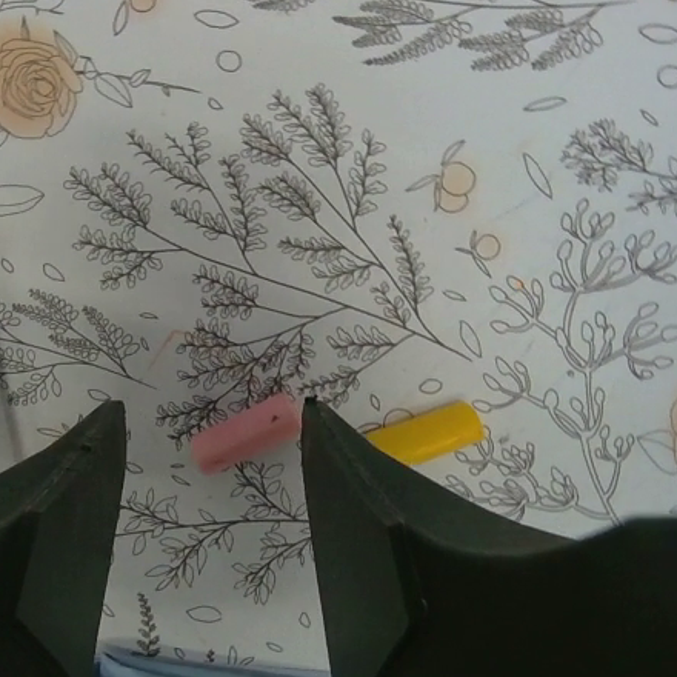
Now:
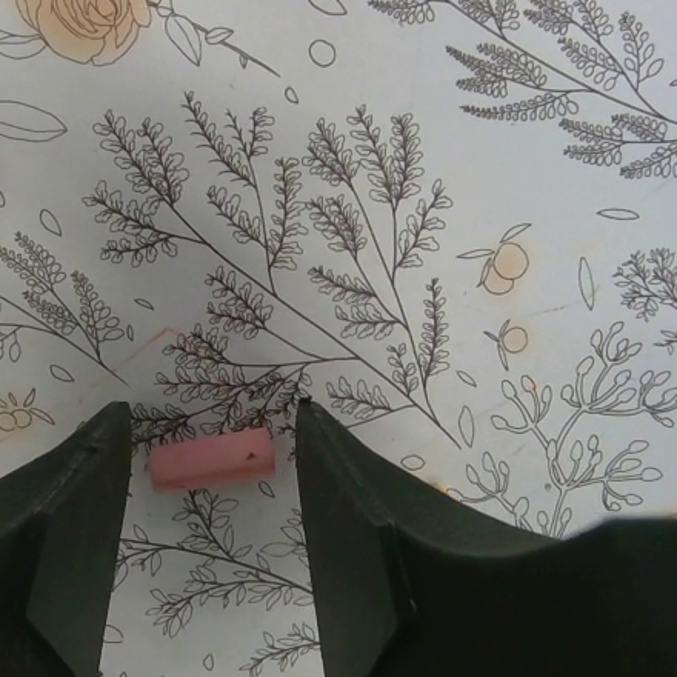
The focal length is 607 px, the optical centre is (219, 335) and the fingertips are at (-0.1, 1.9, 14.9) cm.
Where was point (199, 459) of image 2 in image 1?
[232, 435]
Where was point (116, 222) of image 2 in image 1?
[104, 255]
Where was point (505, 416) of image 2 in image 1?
[503, 319]
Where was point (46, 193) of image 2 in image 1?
[43, 249]
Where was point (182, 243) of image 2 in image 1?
[164, 256]
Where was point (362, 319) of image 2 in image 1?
[339, 271]
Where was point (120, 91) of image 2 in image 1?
[76, 149]
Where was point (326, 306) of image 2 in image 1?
[304, 270]
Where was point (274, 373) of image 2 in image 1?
[277, 341]
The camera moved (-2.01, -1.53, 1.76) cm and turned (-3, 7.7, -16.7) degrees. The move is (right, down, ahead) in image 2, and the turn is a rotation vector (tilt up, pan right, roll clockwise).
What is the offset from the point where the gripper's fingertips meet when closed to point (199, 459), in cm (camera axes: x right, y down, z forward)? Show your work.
Match in image 1: (232, 435)
Lens distortion: small
Without the rotation = (232, 435) rotated by (3, -7.7, 16.7) degrees = (127, 391)
Parallax in x = 127 - 199 = -72 px
Pixels from centre = 127 - 219 = -92 px
Depth = (focal length × move right - pixels from centre × move ahead) / parallax = (607 × (-2.01) - (-92) × 1.76) / (-72) = (-1220.07 - (-161.92)) / (-72) = -1058.15 / (-72) = 14.7 cm
Right of the camera = (x - centre x) × depth / focal length = (199 - 219) × 14.7 / 607 = -0.5 cm
Down from the camera = (y - centre y) × depth / focal length = (459 - 335) × 14.7 / 607 = 3.0 cm
Offset = (right, down, depth) - fingertips = (-0.5, 3.0, 14.7) - (-0.1, 1.9, 14.9) = (-0.4, 1.1, -0.2) cm
Between the fingers? yes
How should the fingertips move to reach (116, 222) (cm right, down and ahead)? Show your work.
Match in image 1: (104, 255)
Lens distortion: small
Without the rotation = (104, 255) rotated by (3, -7.7, 16.7) degrees = (51, 176)
Parallax in x = 51 - 116 = -65 px
Pixels from centre = 51 - 219 = -168 px
Depth = (focal length × move right - pixels from centre × move ahead) / parallax = (607 × (-2.01) - (-168) × 1.76) / (-65) = (-1220.07 - (-295.68)) / (-65) = -924.39 / (-65) = 14.2 cm
Right of the camera = (x - centre x) × depth / focal length = (116 - 219) × 14.2 / 607 = -2.4 cm
Down from the camera = (y - centre y) × depth / focal length = (222 - 335) × 14.2 / 607 = -2.6 cm
Offset = (right, down, depth) - fingertips = (-2.4, -2.6, 14.2) - (-0.1, 1.9, 14.9) = (-2.3, -4.5, -0.7) cm
Between the fingers? no
